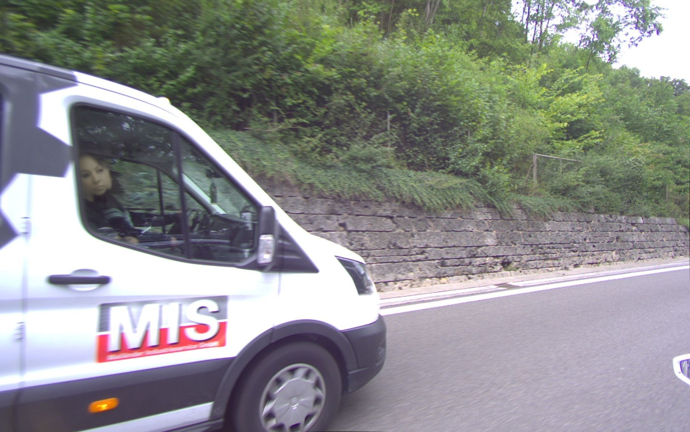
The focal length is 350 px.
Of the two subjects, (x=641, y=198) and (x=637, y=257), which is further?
(x=641, y=198)

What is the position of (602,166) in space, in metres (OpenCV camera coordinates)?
(9.07, -1.77, 12.61)

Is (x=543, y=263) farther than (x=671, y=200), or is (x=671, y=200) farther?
(x=671, y=200)

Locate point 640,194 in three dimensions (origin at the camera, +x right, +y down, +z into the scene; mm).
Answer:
(13138, -1054, 15873)

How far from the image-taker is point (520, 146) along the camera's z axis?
11.5m

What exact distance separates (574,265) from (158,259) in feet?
39.7

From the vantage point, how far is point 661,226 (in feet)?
50.4

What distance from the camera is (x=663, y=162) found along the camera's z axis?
1623cm

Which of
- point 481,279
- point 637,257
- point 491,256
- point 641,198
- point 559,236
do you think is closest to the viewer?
point 481,279

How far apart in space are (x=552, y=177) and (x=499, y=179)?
297 cm

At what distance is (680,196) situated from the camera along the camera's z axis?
59.0 feet

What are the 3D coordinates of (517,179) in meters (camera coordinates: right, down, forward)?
(5.13, -1.13, 10.71)

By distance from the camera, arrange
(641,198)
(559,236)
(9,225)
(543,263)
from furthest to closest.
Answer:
(641,198)
(559,236)
(543,263)
(9,225)

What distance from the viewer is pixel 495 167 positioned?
10.1m

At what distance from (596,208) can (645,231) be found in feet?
12.0

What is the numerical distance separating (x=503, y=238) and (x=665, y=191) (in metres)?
14.4

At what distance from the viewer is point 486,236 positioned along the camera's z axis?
9.16 m

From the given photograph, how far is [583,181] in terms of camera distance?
12524mm

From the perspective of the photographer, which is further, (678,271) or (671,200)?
(671,200)

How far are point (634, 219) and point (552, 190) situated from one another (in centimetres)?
544

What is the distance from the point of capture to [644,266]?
11.4 metres

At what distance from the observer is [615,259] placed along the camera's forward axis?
12.4 m

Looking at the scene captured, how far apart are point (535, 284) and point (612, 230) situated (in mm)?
7433
